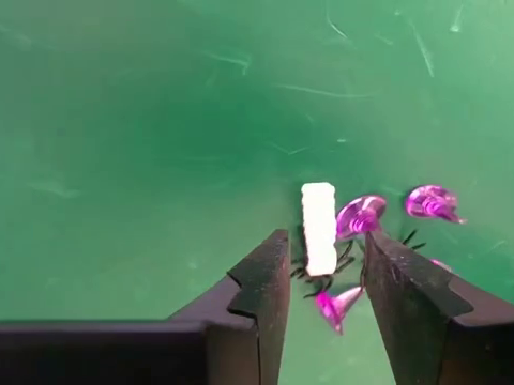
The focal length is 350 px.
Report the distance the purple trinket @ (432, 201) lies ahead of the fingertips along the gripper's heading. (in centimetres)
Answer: 4.4 centimetres
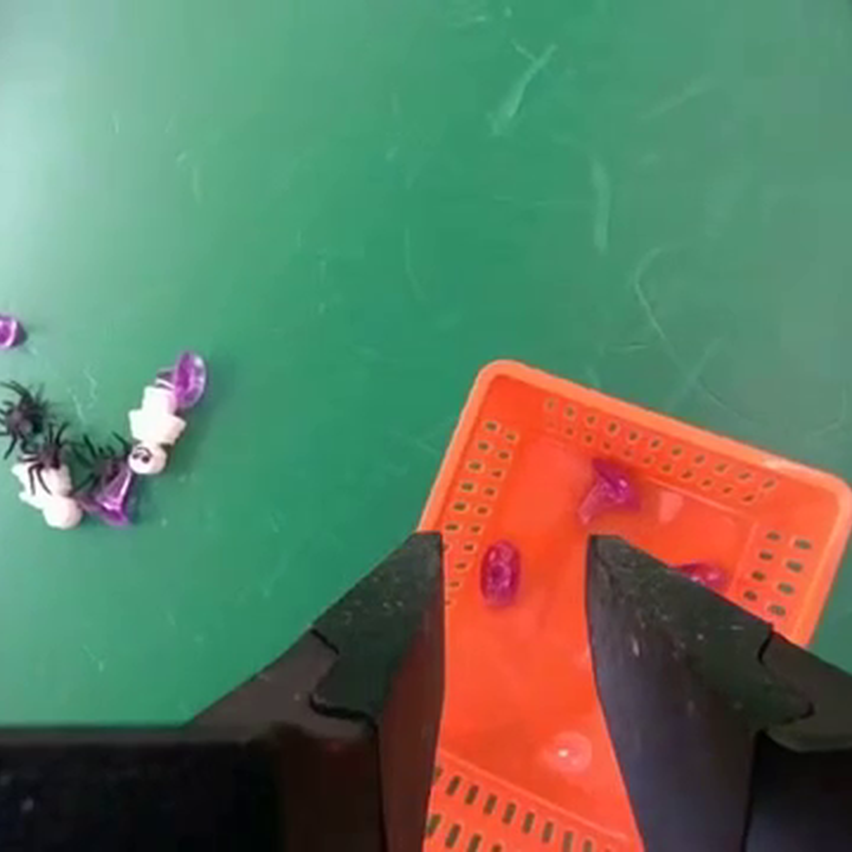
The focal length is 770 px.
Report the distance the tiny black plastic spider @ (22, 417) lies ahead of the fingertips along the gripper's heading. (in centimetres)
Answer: 21.7 centimetres
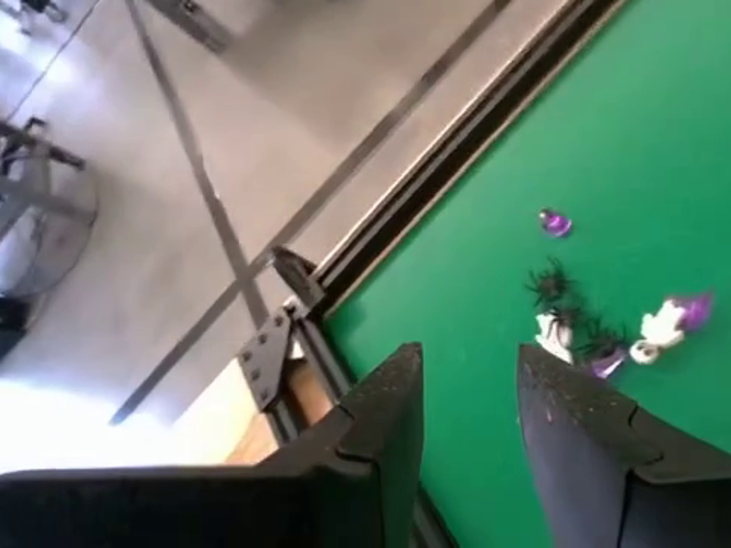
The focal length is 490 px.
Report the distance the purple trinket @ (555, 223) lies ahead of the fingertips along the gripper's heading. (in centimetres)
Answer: 21.3 centimetres
